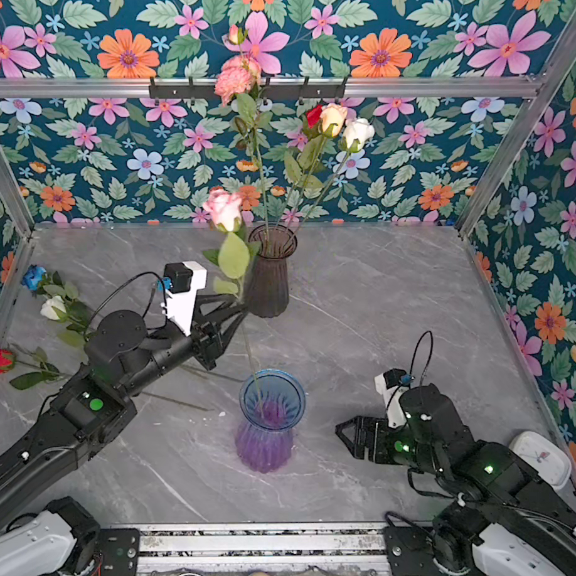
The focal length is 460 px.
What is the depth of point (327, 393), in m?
0.932
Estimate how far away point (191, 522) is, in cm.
78.7
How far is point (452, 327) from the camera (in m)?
1.031
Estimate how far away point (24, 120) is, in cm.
102.1
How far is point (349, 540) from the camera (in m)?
0.765
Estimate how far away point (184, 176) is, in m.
1.142
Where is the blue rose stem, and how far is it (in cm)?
(35, 278), 105.7 cm
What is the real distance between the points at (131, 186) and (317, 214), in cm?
49.5
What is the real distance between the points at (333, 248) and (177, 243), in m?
0.402
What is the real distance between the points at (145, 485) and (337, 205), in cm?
81.3
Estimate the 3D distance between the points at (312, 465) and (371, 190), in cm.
69.0
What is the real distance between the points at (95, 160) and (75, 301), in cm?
33.9
